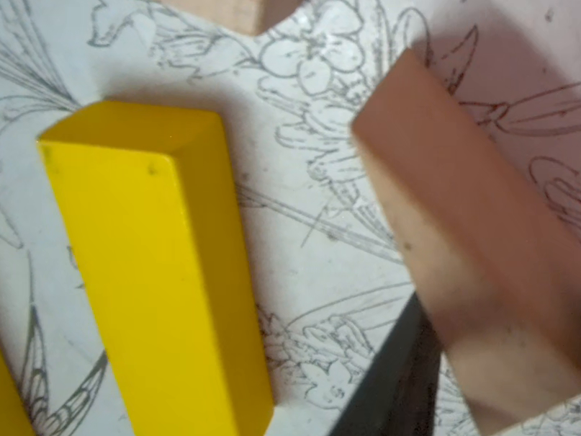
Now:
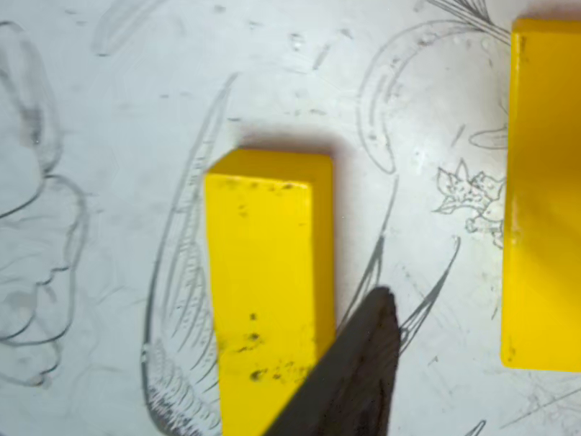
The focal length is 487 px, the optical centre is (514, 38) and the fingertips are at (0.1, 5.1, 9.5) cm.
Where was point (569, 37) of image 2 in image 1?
[98, 150]
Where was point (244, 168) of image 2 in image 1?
out of view
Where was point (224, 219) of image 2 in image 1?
out of view
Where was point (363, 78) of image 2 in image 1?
out of view
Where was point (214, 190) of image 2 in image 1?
out of view
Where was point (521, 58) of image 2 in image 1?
[49, 170]
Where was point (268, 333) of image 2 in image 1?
out of view
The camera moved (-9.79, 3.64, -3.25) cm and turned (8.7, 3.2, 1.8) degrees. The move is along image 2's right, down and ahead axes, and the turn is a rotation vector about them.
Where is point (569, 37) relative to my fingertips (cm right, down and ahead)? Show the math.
Same point in image 1: (98, 150)
Lens distortion: small
With the camera's turn undone = (98, 150) rotated by (-8.7, -3.2, -1.8) degrees = (30, 255)
Disparity in x = 30 − 569 = -539 px
Pixels from centre = 30 − 514 = -484 px
Depth = (focal length × move right − pixels from centre × move ahead) / disparity = (487 × (-9.79) − (-484) × (-3.25)) / (-539) = (-4767.73 − 1573) / (-539) = -6340.73 / (-539) = 11.8 cm
Right of the camera = (x − centre x) × depth / focal length = (569 − 514) × 11.8 / 487 = 1.3 cm
Down from the camera = (y − centre y) × depth / focal length = (37 − 38) × 11.8 / 487 = 0.0 cm
From the fingertips = (right, down, depth) − fingertips = (1.3, 0.0, 11.8) − (0.1, 5.1, 9.5) = (1.2, -5.1, 2.3) cm
Would closing now pinch that exact spot? no
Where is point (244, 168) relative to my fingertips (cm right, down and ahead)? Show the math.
Same point in image 1: out of view, so can't triangulate
Depth ≈ 13.2 cm
Right of the camera ≈ -7.3 cm
Down from the camera ≈ 3.3 cm
From the fingertips = (right, down, depth) − fingertips = (-7.3, 3.3, 13.2) − (0.1, 5.1, 9.5) = (-7.4, -1.8, 3.7) cm
Would closing now pinch that exact spot? no
